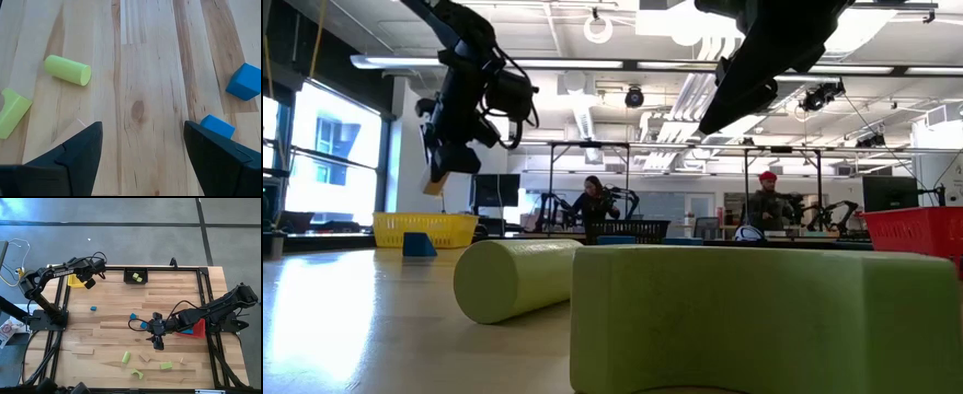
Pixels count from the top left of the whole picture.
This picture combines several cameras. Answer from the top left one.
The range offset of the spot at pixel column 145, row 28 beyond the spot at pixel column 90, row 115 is 4.0 cm.
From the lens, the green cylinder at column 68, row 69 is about 23.9 cm away.
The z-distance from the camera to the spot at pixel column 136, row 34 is 27.9 cm.
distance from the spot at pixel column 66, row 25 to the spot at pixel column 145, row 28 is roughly 13.5 cm
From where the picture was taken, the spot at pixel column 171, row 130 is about 22.5 cm away.
